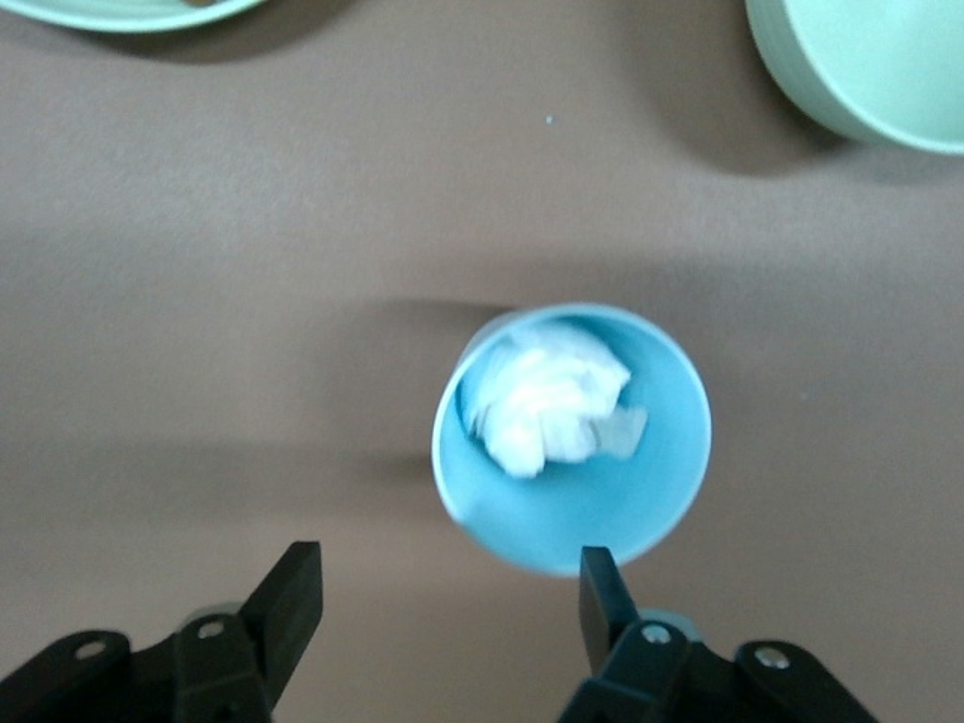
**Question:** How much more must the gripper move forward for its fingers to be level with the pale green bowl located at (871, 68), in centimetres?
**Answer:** 6.5 centimetres along the approach axis.

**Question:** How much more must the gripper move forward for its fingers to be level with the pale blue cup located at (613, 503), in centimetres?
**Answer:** 2.9 centimetres along the approach axis.

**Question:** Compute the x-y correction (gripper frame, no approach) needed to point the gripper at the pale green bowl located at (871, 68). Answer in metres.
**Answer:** In the gripper frame, pointing the fingers straight at the pale green bowl located at (871, 68) calls for a shift of 0.152 metres right and 0.168 metres up.

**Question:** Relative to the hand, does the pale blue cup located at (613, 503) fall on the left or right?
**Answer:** From what I can see, right.

